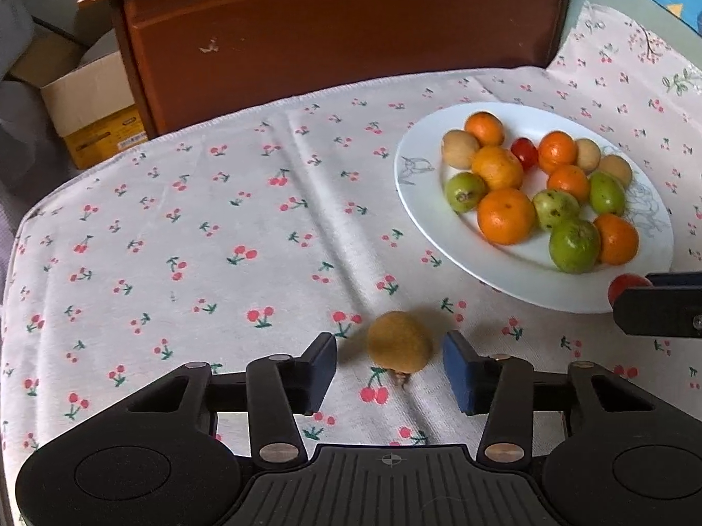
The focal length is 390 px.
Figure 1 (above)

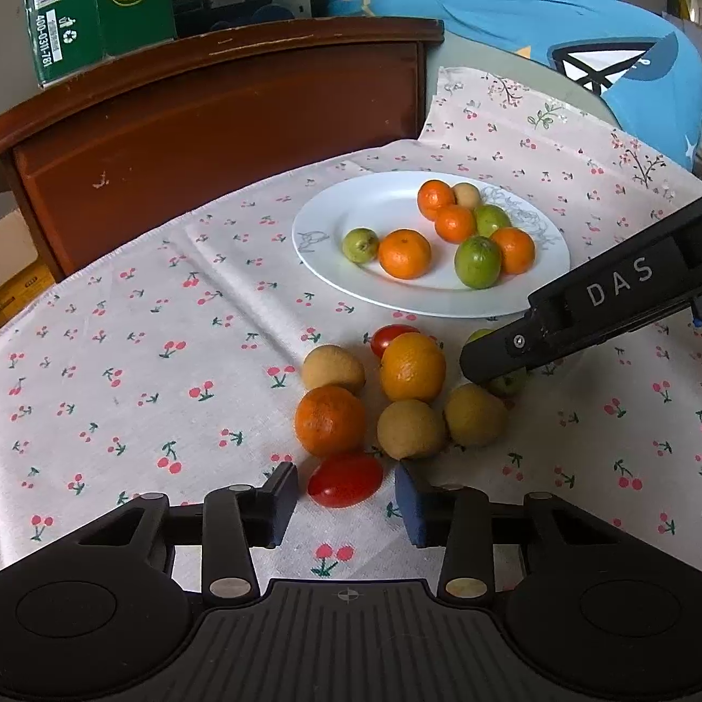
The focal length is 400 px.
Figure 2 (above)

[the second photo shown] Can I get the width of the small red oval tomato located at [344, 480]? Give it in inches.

0.8 in

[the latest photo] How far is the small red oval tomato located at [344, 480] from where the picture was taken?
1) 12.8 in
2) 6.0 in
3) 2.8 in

2

